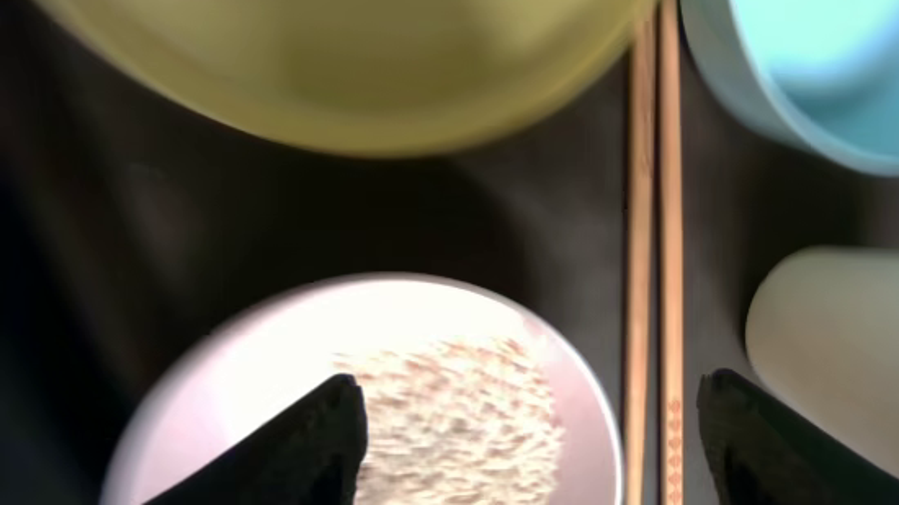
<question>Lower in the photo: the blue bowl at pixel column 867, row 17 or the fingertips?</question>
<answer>the fingertips</answer>
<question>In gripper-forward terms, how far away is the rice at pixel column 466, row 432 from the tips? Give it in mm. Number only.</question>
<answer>47</answer>
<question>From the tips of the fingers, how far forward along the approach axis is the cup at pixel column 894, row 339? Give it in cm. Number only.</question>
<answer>3</answer>
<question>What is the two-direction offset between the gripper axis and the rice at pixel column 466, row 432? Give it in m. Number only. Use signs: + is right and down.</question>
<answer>[-0.02, 0.06]</answer>
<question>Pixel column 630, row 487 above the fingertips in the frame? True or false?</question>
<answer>false</answer>
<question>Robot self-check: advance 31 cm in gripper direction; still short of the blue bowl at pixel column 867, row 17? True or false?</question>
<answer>false</answer>
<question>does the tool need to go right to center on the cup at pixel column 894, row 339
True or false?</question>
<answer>true</answer>
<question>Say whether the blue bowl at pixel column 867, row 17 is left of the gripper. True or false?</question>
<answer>false</answer>
